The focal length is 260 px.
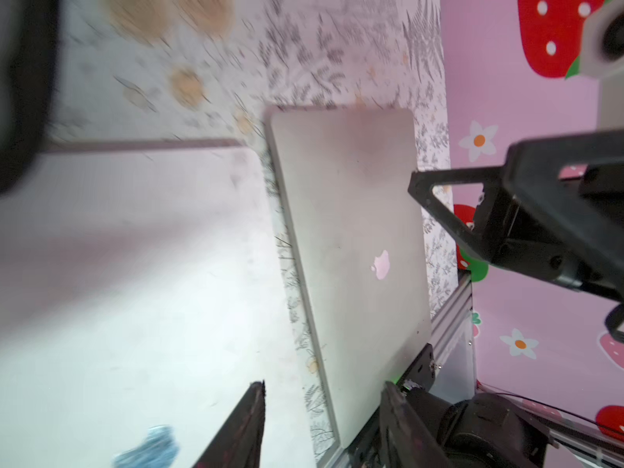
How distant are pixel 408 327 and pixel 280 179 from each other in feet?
0.87

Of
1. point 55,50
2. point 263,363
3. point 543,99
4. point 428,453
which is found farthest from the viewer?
point 543,99

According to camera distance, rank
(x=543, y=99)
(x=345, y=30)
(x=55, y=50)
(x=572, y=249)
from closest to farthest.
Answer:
1. (x=572, y=249)
2. (x=55, y=50)
3. (x=345, y=30)
4. (x=543, y=99)

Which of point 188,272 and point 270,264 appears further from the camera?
point 270,264

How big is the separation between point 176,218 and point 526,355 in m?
0.64

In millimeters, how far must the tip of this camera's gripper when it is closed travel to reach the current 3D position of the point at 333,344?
164

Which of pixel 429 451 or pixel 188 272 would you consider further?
pixel 188 272

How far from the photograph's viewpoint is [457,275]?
0.47m

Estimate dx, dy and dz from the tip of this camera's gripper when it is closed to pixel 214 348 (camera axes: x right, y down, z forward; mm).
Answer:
(-69, 17, 79)

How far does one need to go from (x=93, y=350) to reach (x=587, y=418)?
28.90 inches

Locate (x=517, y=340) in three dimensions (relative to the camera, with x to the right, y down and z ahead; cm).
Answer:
(40.7, 19.7, 48.7)

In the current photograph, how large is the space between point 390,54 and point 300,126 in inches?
6.82

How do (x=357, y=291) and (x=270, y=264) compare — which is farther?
(x=357, y=291)

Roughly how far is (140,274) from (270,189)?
96 mm

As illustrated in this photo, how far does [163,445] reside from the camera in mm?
154

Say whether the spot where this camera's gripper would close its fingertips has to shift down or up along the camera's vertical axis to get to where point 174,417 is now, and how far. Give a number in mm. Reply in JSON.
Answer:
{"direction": "down", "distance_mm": 49}

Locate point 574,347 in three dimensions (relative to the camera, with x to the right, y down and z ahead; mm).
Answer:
(457, 185, 423)

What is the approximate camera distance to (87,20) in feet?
0.43

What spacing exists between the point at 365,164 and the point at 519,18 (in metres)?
0.33

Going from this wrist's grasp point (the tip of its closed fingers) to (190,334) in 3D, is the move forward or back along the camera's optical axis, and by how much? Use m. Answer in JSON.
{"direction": "forward", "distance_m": 0.069}

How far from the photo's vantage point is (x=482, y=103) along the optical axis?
16.49 inches

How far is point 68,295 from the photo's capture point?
0.423 feet

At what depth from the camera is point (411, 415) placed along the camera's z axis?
7.2 cm

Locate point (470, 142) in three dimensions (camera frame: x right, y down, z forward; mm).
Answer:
(278, -148, 445)

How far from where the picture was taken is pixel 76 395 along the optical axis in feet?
0.43

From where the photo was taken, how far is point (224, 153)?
0.17 m

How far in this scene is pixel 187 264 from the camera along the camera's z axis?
0.16 meters
